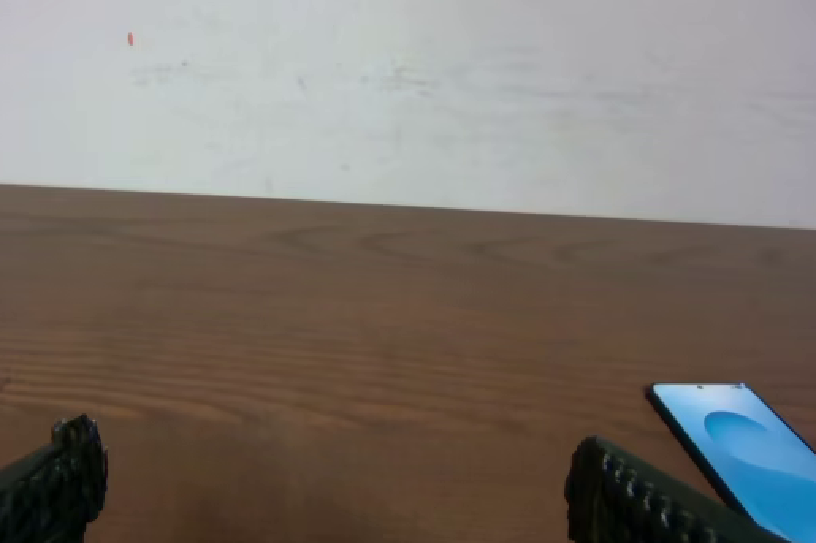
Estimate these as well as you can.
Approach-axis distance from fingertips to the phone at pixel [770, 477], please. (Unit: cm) Roughly 14.7 cm.
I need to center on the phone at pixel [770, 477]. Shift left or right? Right.
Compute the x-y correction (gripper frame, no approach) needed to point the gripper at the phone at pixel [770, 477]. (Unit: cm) Right 25.3 cm, down 15.8 cm.
